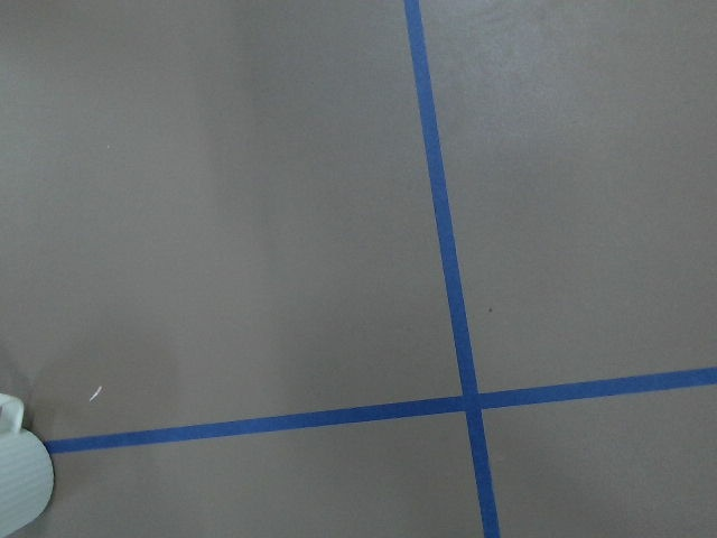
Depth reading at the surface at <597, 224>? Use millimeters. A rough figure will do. 319
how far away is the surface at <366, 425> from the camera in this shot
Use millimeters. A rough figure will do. 345
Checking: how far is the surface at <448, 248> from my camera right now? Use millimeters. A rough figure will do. 337
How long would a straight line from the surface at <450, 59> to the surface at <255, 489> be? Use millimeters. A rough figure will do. 319
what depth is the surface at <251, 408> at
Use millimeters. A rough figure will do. 362
